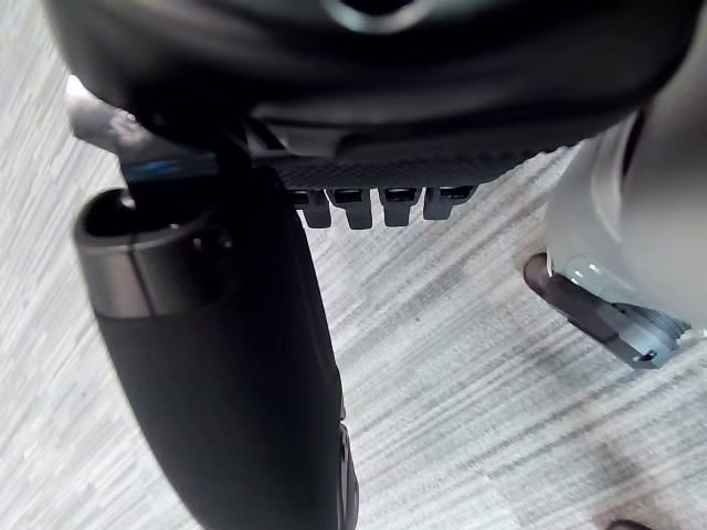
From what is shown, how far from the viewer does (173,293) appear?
0.151 ft

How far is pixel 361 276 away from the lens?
61.9 centimetres

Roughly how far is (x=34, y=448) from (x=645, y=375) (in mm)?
1779

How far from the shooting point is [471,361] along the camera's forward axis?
53.5cm

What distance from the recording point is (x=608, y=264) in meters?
0.223

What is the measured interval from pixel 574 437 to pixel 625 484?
8.4cm

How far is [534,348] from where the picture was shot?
1.646 feet

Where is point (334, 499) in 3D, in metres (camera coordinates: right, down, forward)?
(-0.006, 0.049, 0.070)

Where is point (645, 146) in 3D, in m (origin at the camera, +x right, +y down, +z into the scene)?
(0.123, -0.053, 0.143)

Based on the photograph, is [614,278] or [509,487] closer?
[614,278]

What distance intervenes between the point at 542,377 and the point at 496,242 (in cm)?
21.4

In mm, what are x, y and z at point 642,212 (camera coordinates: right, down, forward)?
(132, -27, 157)

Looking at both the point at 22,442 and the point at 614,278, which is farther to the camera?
the point at 22,442

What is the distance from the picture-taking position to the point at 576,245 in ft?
0.856

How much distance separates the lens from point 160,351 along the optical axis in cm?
4.8

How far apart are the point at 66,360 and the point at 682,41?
4.873 feet

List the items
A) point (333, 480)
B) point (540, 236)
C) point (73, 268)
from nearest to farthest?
point (333, 480)
point (540, 236)
point (73, 268)

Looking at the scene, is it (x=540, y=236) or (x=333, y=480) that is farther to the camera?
(x=540, y=236)

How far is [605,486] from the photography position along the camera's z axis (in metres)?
0.463

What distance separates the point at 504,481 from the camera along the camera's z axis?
0.511 meters

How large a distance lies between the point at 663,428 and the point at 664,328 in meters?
0.285

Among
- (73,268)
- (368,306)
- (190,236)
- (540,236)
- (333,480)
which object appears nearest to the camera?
(190,236)

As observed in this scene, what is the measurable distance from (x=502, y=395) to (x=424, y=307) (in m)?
0.179
